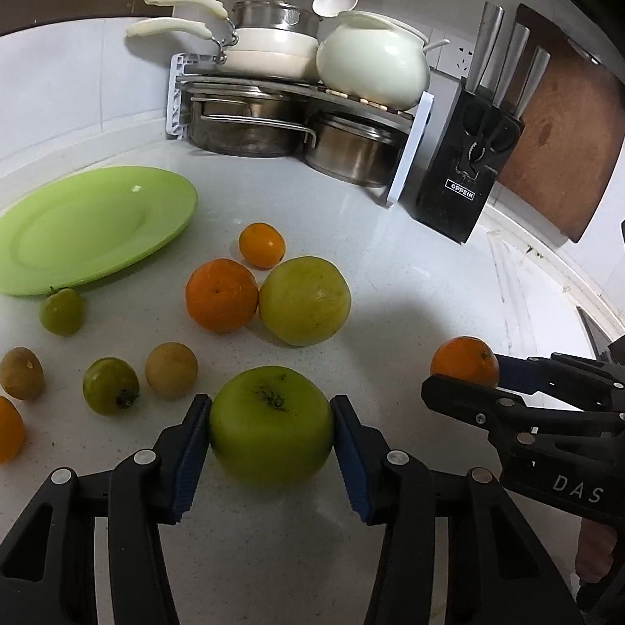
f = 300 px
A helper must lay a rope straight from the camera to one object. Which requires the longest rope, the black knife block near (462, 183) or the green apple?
the black knife block
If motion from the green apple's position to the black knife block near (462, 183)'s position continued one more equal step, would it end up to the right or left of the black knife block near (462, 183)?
right
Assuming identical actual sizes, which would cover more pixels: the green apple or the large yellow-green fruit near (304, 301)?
the green apple
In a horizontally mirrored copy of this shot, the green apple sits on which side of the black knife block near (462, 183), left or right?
right
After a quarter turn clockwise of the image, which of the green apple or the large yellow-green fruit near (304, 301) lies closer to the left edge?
the green apple
